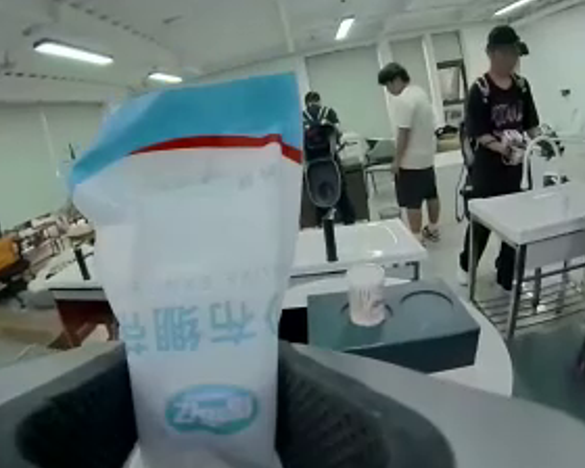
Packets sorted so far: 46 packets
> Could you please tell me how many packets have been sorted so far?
So far, 46 packets have been sorted.
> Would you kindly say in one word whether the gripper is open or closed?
Closed
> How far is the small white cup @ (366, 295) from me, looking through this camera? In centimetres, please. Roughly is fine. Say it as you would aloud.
Fifty-one centimetres
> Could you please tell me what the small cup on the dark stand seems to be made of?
It seems to be made of paper or thin plastic.
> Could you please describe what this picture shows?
A gripper with dark jaws holds up a packet in a bright room with white tables, while a few people stand in the background.
